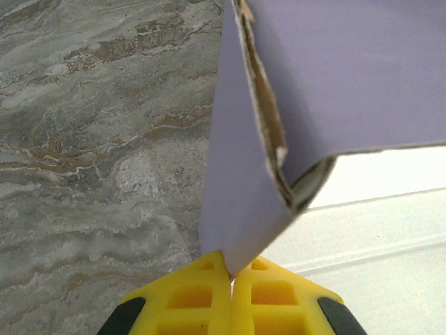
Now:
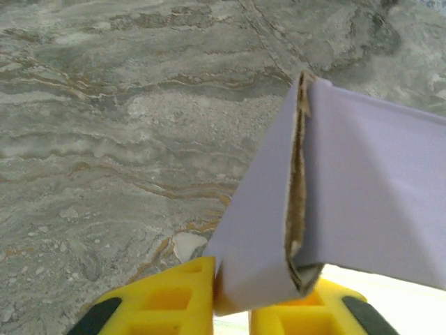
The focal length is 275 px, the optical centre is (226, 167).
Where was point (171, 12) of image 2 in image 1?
[136, 32]
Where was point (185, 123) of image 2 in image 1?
[190, 182]
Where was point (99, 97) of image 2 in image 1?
[76, 173]
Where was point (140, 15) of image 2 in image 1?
[100, 44]
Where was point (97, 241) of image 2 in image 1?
out of view
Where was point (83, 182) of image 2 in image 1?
[85, 303]
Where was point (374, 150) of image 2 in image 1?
moved
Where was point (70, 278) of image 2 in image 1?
out of view
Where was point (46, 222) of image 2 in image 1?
out of view
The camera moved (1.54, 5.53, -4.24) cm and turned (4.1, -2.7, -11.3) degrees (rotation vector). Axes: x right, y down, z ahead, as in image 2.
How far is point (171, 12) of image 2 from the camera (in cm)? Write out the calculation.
In image 1: (136, 32)
Lens distortion: small
Corrected for the turn = (136, 32) rotated by (-4.1, 2.7, 11.3) degrees = (178, 44)
Disparity in y = 44 - 12 = 32 px
Pixels from centre = 44 - 167 = -123 px
Depth = (focal length * move down - pixels from centre * move ahead) / disparity = (275 * 5.53 - (-123) * (-4.24)) / 32 = (1520.75 - 521.52) / 32 = 999.23 / 32 = 31.2 cm
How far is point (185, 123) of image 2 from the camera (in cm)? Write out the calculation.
In image 1: (190, 182)
Lens distortion: small
Corrected for the turn = (190, 182) rotated by (-4.1, 2.7, 11.3) degrees = (199, 195)
Disparity in y = 195 - 123 = 72 px
Pixels from centre = 195 - 167 = 28 px
Depth = (focal length * move down - pixels from centre * move ahead) / disparity = (275 * 5.53 - 28 * (-4.24)) / 72 = (1520.75 - (-118.72)) / 72 = 1639.47 / 72 = 22.8 cm
